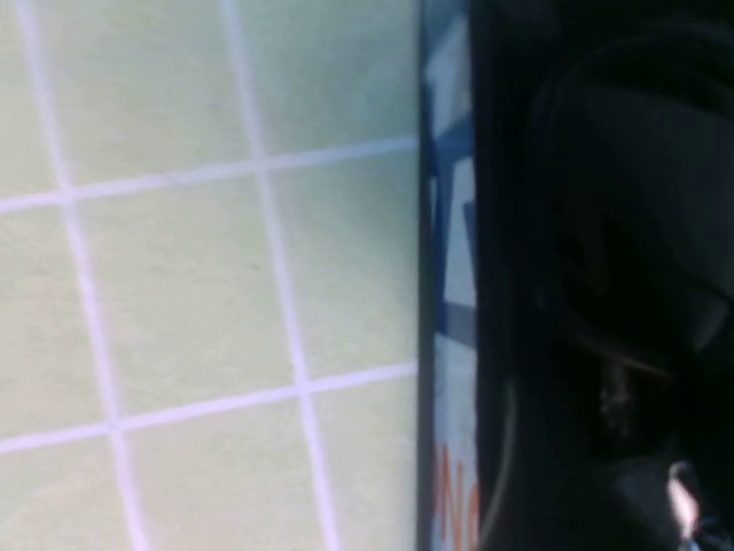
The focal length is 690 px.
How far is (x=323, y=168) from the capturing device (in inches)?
6.04

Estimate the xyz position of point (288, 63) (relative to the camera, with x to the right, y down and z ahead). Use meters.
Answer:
(-0.017, -0.049, 0.152)

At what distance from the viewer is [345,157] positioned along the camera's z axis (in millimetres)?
154

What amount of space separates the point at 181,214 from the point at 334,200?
0.033 metres

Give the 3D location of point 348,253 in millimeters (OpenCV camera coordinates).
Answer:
(-4, -8, 155)

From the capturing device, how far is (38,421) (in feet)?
0.494

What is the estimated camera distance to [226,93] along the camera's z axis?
0.494 feet

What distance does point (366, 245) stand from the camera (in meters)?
0.155

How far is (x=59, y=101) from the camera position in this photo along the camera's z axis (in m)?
0.147

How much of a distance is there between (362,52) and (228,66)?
2.9 cm

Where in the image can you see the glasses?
(624, 229)

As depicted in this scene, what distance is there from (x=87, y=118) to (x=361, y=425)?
89mm

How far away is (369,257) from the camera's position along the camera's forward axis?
156 millimetres

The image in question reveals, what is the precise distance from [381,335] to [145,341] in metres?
0.052

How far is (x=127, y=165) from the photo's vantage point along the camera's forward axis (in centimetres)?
14.9
